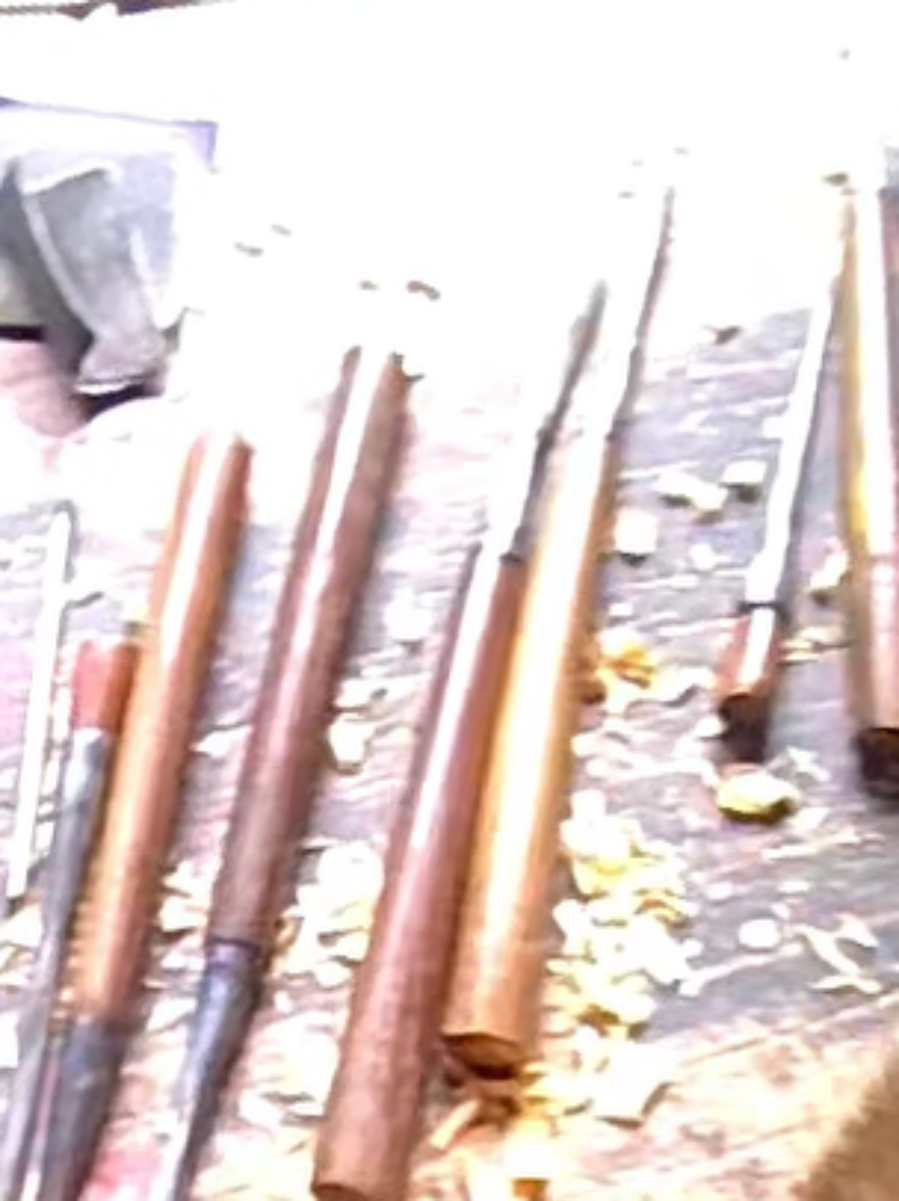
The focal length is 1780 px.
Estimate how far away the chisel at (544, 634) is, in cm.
42.7
